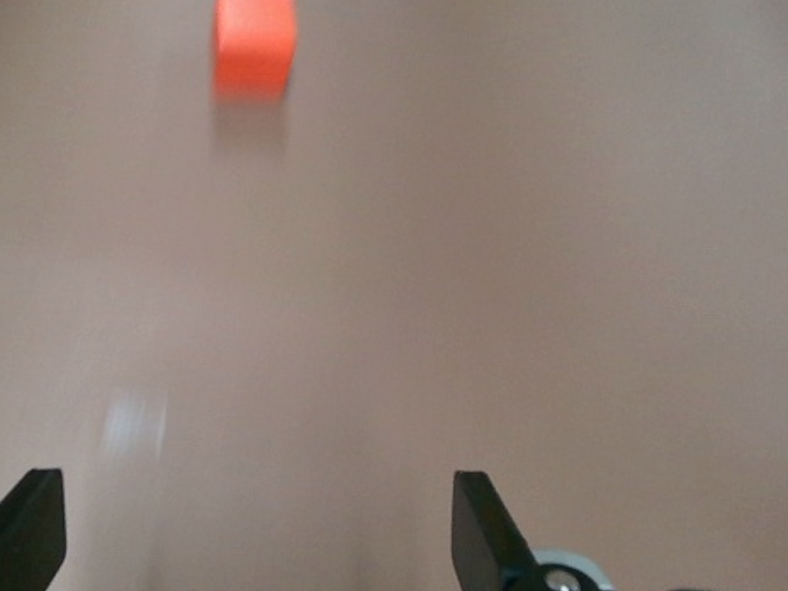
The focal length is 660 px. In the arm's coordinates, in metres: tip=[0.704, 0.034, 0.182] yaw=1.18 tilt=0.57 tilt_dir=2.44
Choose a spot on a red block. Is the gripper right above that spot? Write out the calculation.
Red block: at (253, 12)
Where the gripper would land: (213, 522)
Offset right in the image ≈ 0.011 m
Offset up in the image ≈ 0.302 m
Image right, in the arm's axes = (cos(yaw), sin(yaw)) = (cos(1.18), sin(1.18)) = (0.381, 0.925)
Image up, in the arm's axes = (-sin(yaw), cos(yaw)) = (-0.925, 0.381)
Move = offset right × image right + offset up × image up = 0.011 × (0.381, 0.925) + 0.302 × (-0.925, 0.381) = (-0.275, 0.125) m
Goal = tip + move = (0.704, 0.034) + (-0.275, 0.125) = (0.429, 0.159) m
Length of the move = √((-0.275)² + 0.125²) = 0.302 m
Lined up (within 0.02 m)? 0.302 ≥ 0.02, so no
